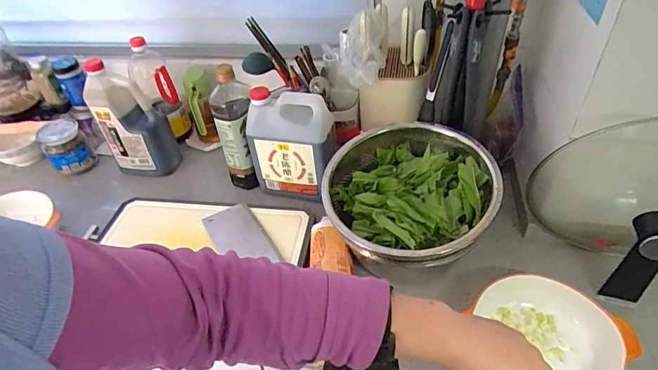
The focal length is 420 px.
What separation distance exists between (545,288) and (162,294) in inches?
21.11

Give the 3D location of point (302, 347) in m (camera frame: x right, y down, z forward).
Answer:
(-0.021, 0.130, 0.332)

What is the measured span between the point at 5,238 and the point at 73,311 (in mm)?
55

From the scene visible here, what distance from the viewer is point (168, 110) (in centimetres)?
103.5

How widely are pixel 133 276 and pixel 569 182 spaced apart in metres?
0.664

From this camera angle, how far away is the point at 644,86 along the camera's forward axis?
1.879ft

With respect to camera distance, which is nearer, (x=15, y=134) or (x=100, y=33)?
(x=100, y=33)

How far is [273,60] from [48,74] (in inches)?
21.54

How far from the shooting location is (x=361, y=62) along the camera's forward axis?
2.514 feet

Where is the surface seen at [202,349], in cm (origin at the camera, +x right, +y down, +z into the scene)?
(-9.3, 12.0, 30.5)

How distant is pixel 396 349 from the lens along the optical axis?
13.54 inches

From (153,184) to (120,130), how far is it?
169mm

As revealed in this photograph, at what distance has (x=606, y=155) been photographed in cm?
64.2

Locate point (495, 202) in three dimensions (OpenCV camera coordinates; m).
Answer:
(0.244, 0.025, 0.610)

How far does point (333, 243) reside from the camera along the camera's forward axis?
0.739m

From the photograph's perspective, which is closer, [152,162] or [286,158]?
[286,158]

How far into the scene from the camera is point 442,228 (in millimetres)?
613

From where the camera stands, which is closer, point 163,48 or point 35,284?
point 35,284

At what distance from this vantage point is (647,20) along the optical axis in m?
0.515

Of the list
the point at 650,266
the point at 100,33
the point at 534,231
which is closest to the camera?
the point at 650,266

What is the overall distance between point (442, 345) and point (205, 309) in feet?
0.637

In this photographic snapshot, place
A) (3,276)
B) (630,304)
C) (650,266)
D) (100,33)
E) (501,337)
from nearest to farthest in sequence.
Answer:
1. (3,276)
2. (501,337)
3. (650,266)
4. (630,304)
5. (100,33)

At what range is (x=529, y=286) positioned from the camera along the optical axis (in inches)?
24.24
